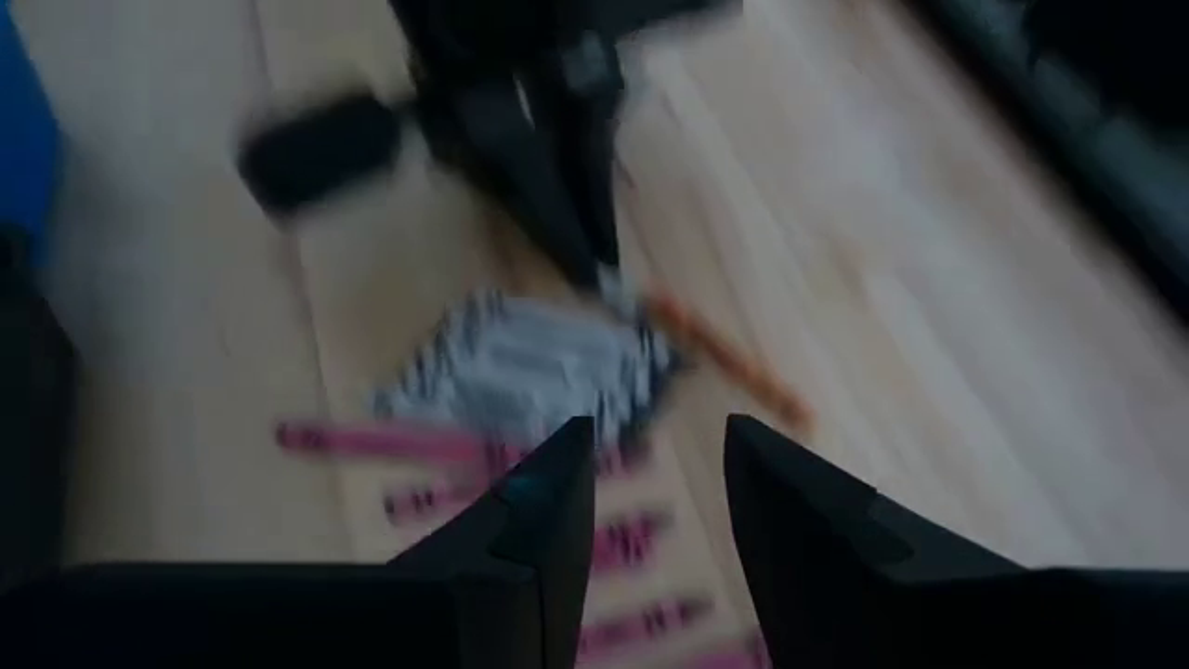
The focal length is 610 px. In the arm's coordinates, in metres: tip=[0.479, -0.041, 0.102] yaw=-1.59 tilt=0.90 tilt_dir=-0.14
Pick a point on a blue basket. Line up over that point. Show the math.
Blue basket: pixel (26, 119)
Where the gripper would land: (582, 554)
Offset right in the picture ≈ -0.207 m
Offset up in the picture ≈ 0.135 m
Picture right, in the arm's axes = (cos(yaw), sin(yaw)) = (cos(-1.59), sin(-1.59)) = (-0.019, -1.000)
Picture up, in the arm's axes = (-sin(yaw), cos(yaw)) = (1.000, -0.019)
Move = offset right * picture right + offset up * picture up = -0.207 * (-0.019, -1.000) + 0.135 * (1.000, -0.019) = (0.139, 0.204) m
New position = tip + move = (0.479, -0.041) + (0.139, 0.204) = (0.618, 0.163) m
Distance to move = sqrt(0.139^2 + 0.204^2) = 0.247 m
Lined up to begin with (within 0.02 m)? 0.247 >= 0.02, so no
